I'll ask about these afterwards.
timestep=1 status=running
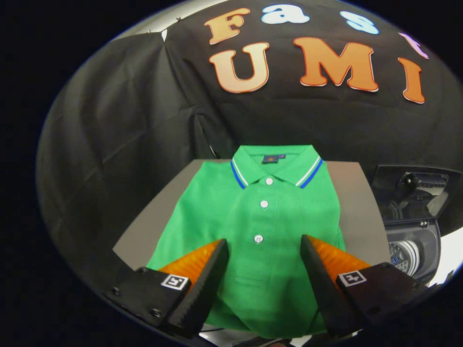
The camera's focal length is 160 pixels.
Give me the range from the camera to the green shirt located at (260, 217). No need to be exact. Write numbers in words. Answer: Eighteen centimetres
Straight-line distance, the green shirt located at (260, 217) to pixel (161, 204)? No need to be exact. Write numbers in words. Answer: Eighteen centimetres
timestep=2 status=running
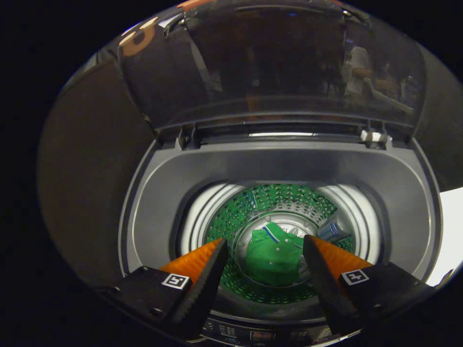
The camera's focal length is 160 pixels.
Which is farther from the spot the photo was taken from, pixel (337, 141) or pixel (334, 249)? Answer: Pixel (337, 141)
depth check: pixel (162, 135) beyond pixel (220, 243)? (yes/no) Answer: Yes
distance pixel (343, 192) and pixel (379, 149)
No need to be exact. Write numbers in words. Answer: Nine centimetres
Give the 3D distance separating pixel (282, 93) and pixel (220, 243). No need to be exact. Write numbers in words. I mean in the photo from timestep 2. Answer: Eighteen centimetres
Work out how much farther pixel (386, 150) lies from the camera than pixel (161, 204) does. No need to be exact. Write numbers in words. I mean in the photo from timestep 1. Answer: Twenty-six centimetres
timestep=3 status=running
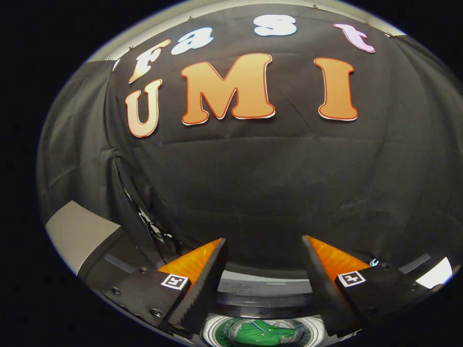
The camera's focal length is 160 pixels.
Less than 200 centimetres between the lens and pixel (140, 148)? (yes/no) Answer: Yes
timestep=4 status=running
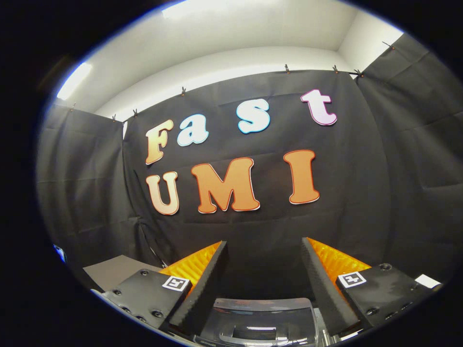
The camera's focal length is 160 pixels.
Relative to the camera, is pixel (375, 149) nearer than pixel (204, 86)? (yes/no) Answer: Yes
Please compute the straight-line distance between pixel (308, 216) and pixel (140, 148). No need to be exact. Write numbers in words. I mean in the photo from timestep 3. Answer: Ninety-seven centimetres
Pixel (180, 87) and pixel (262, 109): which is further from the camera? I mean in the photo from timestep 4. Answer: Pixel (180, 87)
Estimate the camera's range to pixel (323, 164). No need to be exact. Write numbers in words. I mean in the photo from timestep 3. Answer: Fifty-two centimetres
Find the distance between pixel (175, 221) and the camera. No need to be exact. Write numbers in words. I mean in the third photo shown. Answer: Ninety-nine centimetres
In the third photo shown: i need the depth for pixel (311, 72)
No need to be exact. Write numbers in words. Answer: Forty-one centimetres
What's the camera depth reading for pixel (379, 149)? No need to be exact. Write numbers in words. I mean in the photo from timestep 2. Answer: Twelve centimetres
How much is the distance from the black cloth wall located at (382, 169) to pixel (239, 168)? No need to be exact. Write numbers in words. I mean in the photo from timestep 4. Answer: Eighty-six centimetres
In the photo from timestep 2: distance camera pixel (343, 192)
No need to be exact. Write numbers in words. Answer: Eighteen centimetres
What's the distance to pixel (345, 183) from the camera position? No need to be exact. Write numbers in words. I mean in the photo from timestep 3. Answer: Fifty-two centimetres
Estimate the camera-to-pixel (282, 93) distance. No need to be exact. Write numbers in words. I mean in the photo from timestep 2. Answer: Fourteen centimetres
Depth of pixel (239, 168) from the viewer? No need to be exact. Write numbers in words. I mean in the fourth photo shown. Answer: Eighty-seven centimetres
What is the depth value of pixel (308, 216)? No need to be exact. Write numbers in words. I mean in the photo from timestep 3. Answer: Sixty-three centimetres
